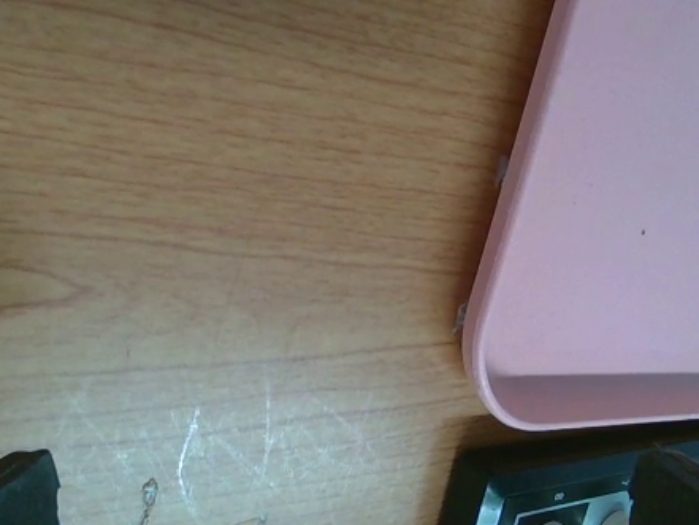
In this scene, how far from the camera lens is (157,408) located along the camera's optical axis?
0.136 m

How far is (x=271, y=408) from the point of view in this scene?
150mm

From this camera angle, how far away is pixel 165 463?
0.462 feet

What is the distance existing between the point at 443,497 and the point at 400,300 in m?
0.071

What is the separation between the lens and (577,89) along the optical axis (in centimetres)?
16.3

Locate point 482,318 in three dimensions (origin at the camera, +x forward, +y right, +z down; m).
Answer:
(0.156, 0.033, 0.014)

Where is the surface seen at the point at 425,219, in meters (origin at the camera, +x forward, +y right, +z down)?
(0.154, 0.019, -0.011)

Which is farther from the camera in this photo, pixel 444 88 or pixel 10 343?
pixel 444 88

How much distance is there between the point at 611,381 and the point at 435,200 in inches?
3.95

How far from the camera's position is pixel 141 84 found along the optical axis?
0.114 m

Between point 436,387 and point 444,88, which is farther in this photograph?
point 436,387

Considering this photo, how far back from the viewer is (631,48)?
0.548ft

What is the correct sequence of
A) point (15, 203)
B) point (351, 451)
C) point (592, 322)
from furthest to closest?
point (592, 322) > point (351, 451) > point (15, 203)

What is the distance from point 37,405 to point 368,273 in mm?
78

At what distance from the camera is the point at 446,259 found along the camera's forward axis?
162 millimetres

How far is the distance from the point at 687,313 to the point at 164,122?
0.618ft

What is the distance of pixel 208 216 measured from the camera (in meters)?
0.128

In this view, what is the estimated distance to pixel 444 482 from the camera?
18.8 centimetres

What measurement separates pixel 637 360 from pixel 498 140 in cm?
10.5

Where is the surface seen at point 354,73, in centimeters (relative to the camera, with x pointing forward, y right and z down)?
(13.4, 0.1, -4.1)

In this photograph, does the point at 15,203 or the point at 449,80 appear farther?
the point at 449,80

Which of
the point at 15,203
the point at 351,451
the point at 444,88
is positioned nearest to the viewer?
the point at 15,203

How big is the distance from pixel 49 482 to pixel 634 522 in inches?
3.52
